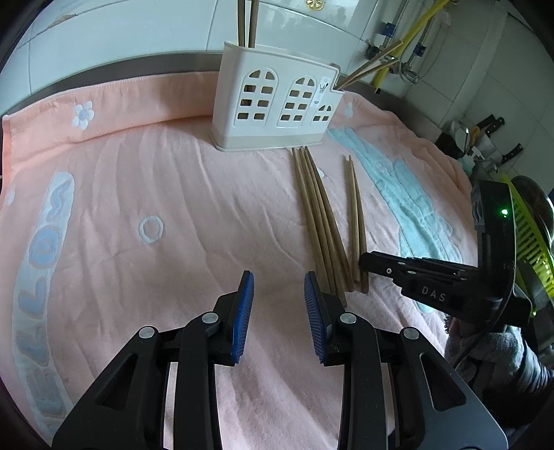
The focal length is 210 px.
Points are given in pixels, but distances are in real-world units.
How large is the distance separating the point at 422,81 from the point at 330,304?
2.576ft

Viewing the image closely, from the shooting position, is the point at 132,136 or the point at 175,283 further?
the point at 132,136

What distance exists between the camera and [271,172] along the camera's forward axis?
10.51 inches

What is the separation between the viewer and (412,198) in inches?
13.61

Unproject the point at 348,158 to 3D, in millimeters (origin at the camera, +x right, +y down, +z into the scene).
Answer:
(124, -118, 357)

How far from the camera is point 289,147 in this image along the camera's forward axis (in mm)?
316

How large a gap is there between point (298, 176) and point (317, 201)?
0.045 meters

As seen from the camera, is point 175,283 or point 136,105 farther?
point 136,105

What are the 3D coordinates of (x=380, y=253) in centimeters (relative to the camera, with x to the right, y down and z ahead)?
(10.7, 3.2, 20.8)

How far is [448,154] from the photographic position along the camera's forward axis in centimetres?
49.4

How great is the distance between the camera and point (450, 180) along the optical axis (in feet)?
1.371

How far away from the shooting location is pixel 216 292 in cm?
15.9

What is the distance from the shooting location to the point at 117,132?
235 mm

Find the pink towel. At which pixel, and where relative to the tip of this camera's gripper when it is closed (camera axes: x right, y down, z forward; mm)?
(194, 215), offset (-82, -43, 66)

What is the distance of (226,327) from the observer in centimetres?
7.4

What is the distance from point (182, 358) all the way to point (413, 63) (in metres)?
0.814

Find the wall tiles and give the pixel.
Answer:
(139, 38)

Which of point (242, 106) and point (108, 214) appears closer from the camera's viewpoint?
point (108, 214)

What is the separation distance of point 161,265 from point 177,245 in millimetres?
24
